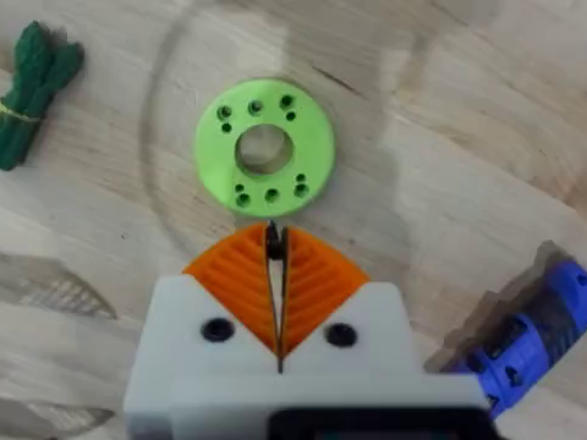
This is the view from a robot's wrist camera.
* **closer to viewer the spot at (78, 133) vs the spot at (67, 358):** The spot at (78, 133)
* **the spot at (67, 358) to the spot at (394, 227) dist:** 27.7 cm
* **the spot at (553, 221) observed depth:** 32.9 cm
